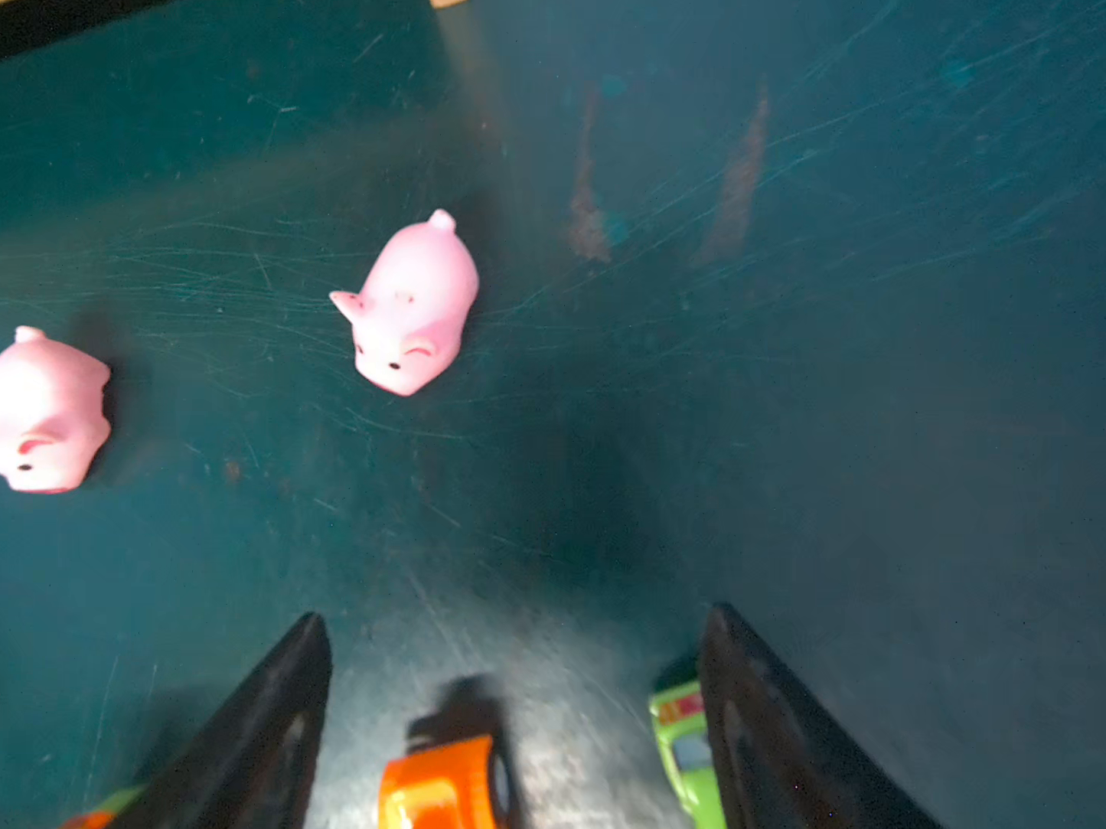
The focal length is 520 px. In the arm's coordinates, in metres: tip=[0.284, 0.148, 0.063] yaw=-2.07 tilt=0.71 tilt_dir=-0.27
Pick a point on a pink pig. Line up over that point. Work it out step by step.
Pink pig: at (41, 435)
Where the gripper would land: (534, 576)
Offset right in the image ≈ -0.149 m
Offset up in the image ≈ 0.037 m
Image right, in the arm's axes = (cos(yaw), sin(yaw)) = (cos(-2.07), sin(-2.07)) = (-0.479, -0.878)
Image up, in the arm's axes = (-sin(yaw), cos(yaw)) = (0.878, -0.479)
Move = offset right · image right + offset up · image up = -0.149 · (-0.479, -0.878) + 0.037 · (0.878, -0.479) = (0.104, 0.113) m
Target = tip + move = (0.284, 0.148) + (0.104, 0.113) = (0.388, 0.261) m
Distance to move = √(0.104² + 0.113²) = 0.154 m
Lined up before the move (within 0.02 m)? 0.154 ≥ 0.02, so no
